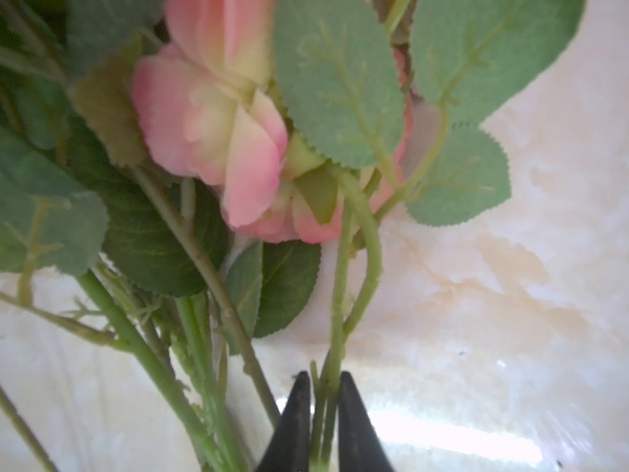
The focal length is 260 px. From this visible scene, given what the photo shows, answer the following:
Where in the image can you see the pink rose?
[216, 135]

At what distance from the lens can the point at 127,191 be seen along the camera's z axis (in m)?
0.079

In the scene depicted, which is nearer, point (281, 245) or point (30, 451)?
point (281, 245)

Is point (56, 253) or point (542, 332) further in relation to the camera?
point (542, 332)

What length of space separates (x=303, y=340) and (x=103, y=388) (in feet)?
0.337

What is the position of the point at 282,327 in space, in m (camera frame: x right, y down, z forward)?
(-0.012, 0.034, 0.104)

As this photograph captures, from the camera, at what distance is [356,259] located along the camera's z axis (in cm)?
10.7

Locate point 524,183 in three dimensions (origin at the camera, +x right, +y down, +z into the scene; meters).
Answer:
(0.078, -0.018, 0.095)

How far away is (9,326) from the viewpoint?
0.137 m

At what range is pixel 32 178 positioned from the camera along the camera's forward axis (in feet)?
0.208

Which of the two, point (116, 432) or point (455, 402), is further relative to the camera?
point (116, 432)

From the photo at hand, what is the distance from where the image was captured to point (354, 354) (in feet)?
0.362

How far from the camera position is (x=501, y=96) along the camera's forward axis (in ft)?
0.214

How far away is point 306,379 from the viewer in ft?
0.290

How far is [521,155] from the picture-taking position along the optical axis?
9.5 centimetres

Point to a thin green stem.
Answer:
(336,311)

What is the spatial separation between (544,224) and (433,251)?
0.134ft

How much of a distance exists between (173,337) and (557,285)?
15.6cm
